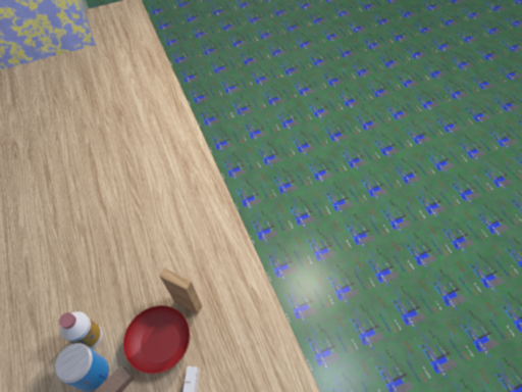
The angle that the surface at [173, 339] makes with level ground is 0°.
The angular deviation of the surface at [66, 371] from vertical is 90°.
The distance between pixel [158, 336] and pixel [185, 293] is 15.4 cm.
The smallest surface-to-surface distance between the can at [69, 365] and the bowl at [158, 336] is 4.4 cm.
